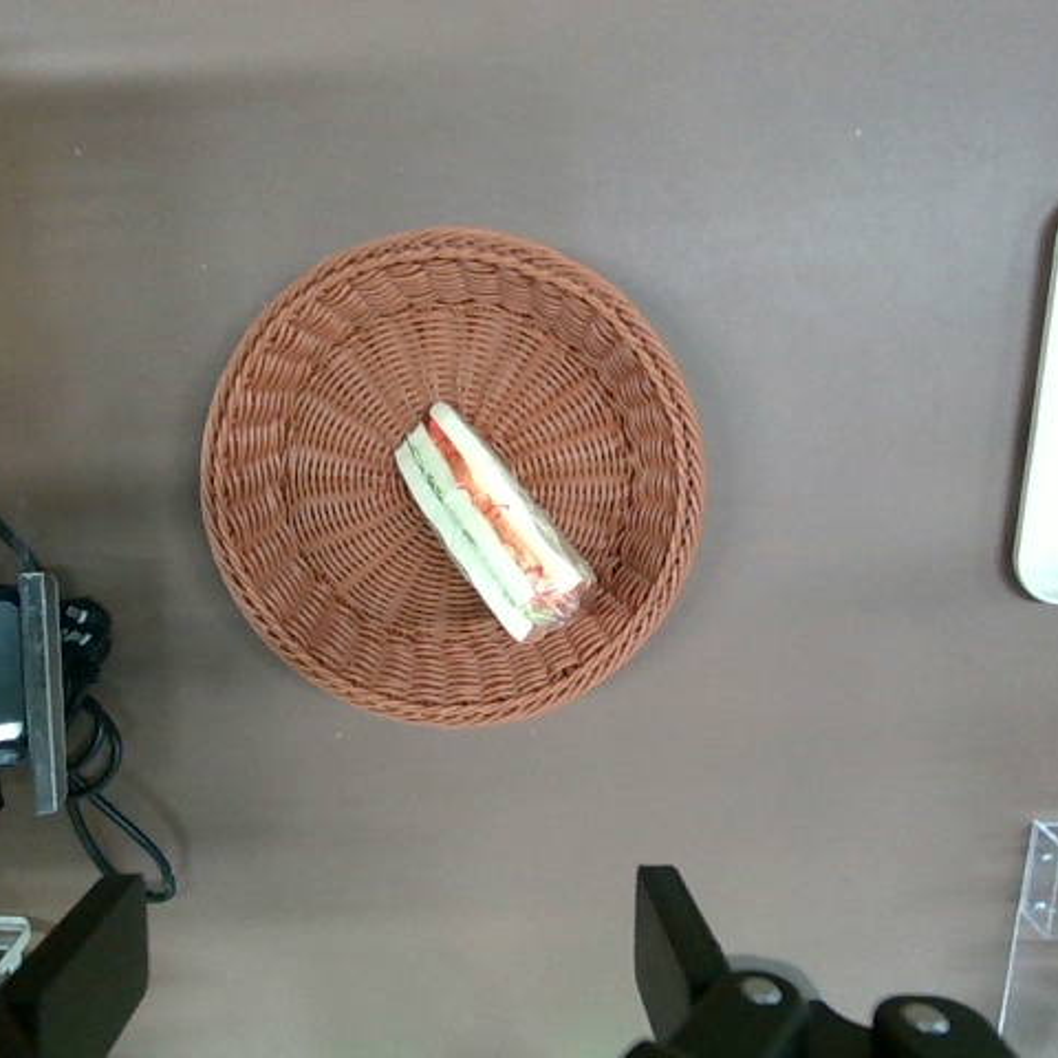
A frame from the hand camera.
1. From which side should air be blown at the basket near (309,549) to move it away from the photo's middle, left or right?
right
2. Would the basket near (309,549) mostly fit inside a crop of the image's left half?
yes
